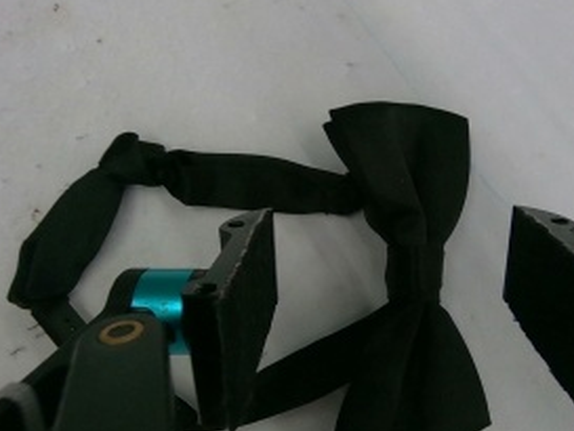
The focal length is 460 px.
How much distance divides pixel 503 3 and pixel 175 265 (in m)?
0.15

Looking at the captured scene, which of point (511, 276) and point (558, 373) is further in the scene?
point (511, 276)

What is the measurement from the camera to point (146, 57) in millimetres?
164

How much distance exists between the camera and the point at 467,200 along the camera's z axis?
0.468ft

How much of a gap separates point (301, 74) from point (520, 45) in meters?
0.08

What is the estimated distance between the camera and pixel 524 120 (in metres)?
0.15

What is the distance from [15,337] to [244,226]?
0.09m

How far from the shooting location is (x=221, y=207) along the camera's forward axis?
5.71 inches

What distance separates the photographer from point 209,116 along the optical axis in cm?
15.7

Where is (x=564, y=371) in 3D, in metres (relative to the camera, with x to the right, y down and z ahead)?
(0.050, 0.028, 0.076)

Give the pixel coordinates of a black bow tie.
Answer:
(408, 289)

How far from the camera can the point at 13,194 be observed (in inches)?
6.09

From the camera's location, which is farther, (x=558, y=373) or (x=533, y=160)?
(x=533, y=160)

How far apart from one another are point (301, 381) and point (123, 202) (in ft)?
0.26

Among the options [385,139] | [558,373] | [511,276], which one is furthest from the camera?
[385,139]

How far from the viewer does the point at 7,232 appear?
0.15m

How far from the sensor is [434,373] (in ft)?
0.38

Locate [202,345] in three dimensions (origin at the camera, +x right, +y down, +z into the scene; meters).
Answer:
(-0.012, 0.020, 0.071)
